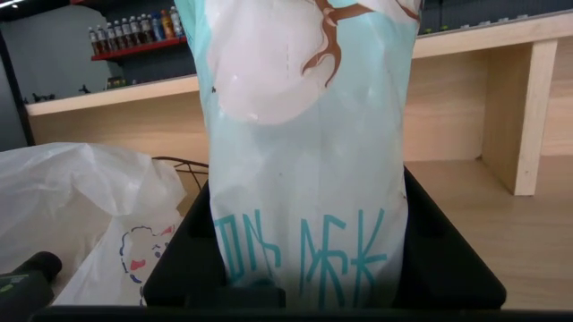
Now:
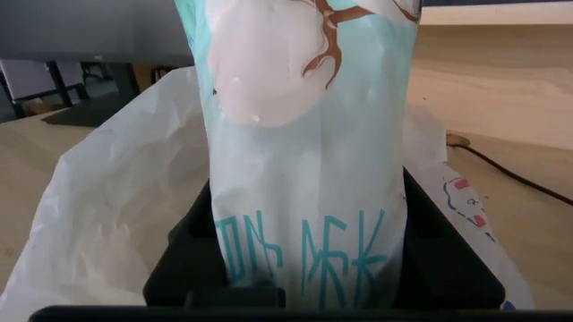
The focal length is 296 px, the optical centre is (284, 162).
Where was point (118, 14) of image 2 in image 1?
out of view
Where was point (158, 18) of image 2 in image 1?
out of view
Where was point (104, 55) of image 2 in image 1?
out of view
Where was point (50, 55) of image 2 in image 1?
out of view
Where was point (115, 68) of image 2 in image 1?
out of view
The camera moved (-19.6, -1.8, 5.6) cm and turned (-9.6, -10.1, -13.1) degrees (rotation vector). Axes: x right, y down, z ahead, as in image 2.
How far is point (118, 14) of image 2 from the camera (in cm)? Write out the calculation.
Match in image 1: out of view, so can't triangulate
Depth by eye ≈ 53.6 cm
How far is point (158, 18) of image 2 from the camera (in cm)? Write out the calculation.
Match in image 1: out of view, so can't triangulate
Depth by eye ≈ 50.6 cm
